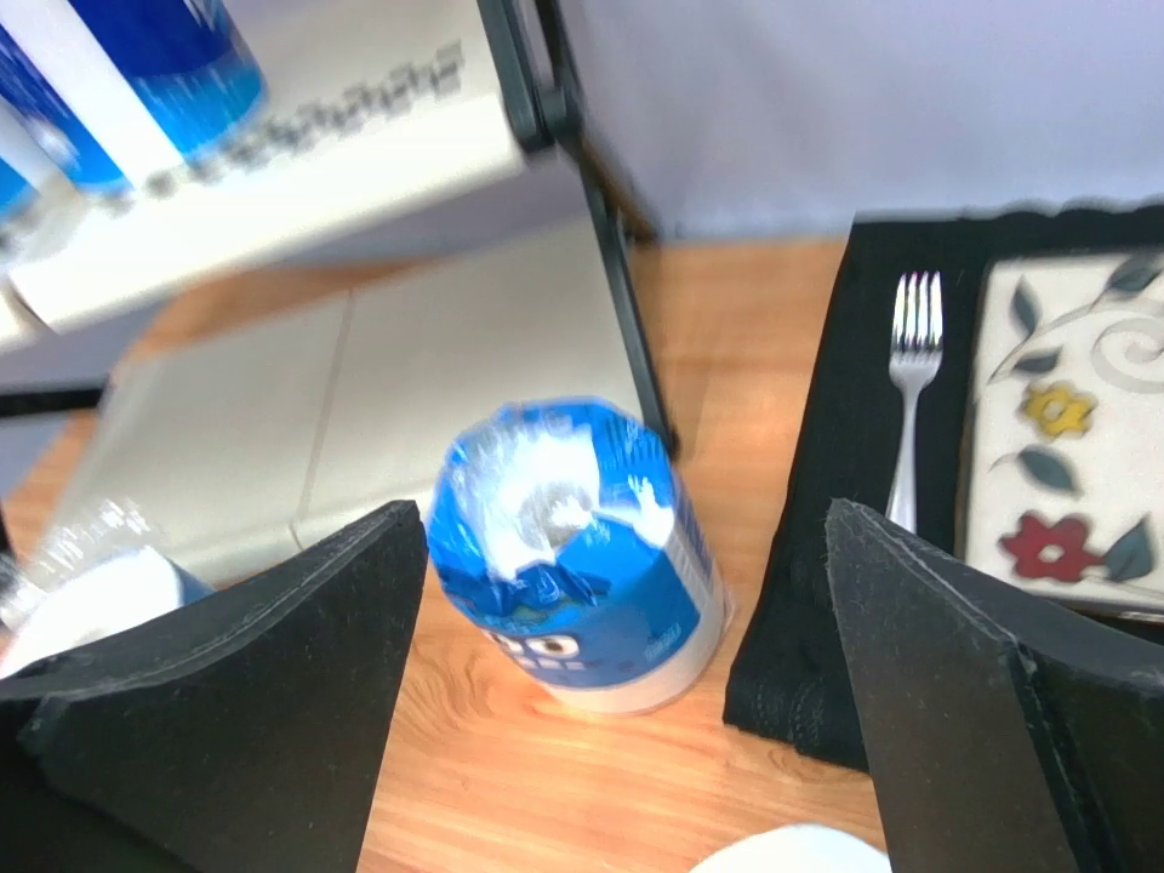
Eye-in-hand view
viewer distance to the blue-wrapped roll = 30.0 cm
width (the blue-wrapped roll) = 10.0 cm
d(the fork at column 911, row 365, the blue-wrapped roll at column 580, row 546) = 23.9 cm
